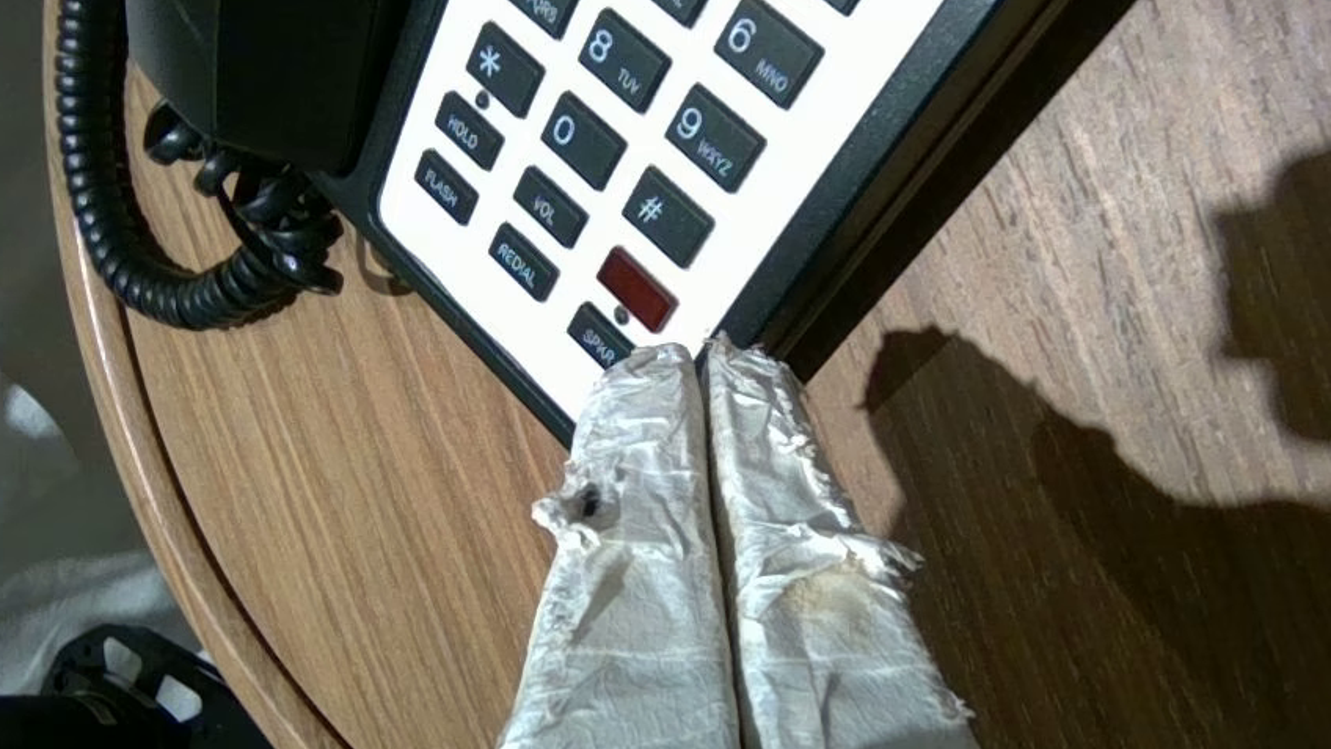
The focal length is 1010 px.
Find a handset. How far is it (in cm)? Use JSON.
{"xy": [259, 13], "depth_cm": 16.7}
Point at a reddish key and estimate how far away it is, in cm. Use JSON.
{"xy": [638, 289], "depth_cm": 16.6}
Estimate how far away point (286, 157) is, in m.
0.190
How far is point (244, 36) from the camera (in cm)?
16.8
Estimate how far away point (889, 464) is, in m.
0.183
